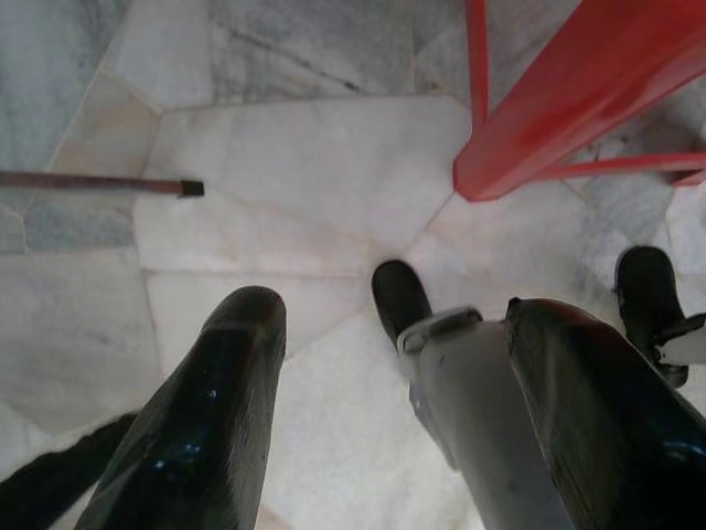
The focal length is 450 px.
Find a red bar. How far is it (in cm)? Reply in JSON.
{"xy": [619, 55], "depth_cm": 25.0}
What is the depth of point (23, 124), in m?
0.663
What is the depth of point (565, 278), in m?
0.624
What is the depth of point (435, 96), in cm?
62.6
